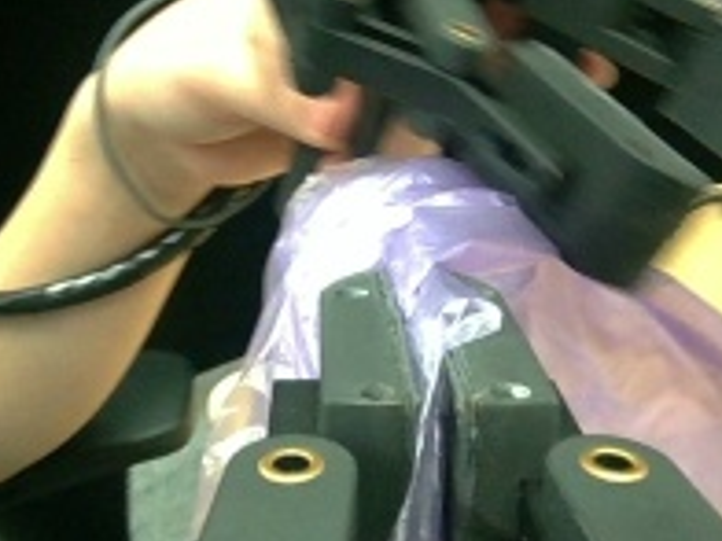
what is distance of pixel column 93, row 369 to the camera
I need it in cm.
38cm
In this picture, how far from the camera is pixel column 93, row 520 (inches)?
20in
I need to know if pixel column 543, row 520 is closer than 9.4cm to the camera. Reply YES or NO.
YES
